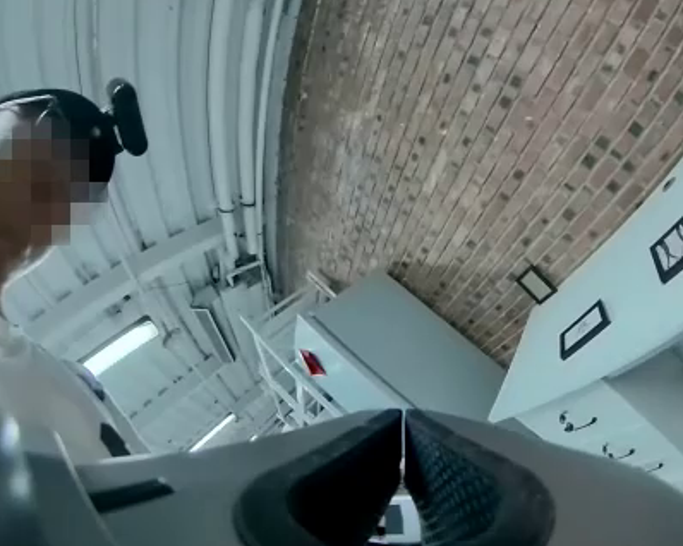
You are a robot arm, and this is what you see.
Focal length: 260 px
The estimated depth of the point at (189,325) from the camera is 285 centimetres.
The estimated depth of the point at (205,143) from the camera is 176 centimetres.
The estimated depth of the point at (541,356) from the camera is 59 centimetres.
